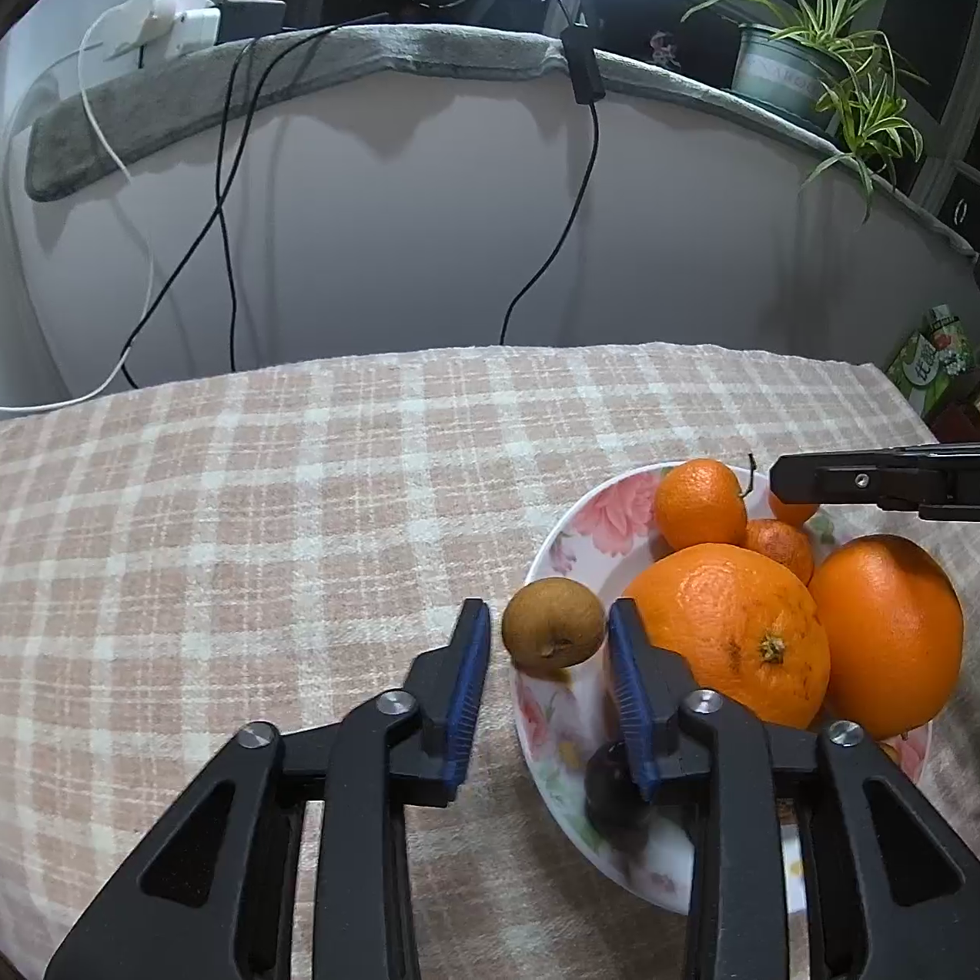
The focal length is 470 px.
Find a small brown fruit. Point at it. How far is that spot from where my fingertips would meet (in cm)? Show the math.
Where the fingertips would meet: pixel (549, 614), depth ≈ 13.1 cm
Small brown fruit: pixel (553, 623), depth ≈ 11.1 cm
Forward = object depth − fingertip depth = 11.1 − 13.1 = -2.0 cm
Right of the fingertips ≈ 0.1 cm
Down from the fingertips ≈ -0.3 cm
Straight-line distance = √(forward² + right² + down²) = √((-2.0)² + 0.1² + (-0.3)²) = 2.0 cm
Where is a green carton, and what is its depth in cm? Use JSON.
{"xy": [931, 356], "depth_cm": 59.3}
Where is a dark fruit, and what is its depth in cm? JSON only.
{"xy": [608, 787], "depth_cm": 10.2}
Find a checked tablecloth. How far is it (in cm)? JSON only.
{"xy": [252, 503], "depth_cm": 17.6}
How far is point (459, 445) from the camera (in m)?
0.220
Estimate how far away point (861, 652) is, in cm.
12.1
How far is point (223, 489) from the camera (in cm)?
17.5
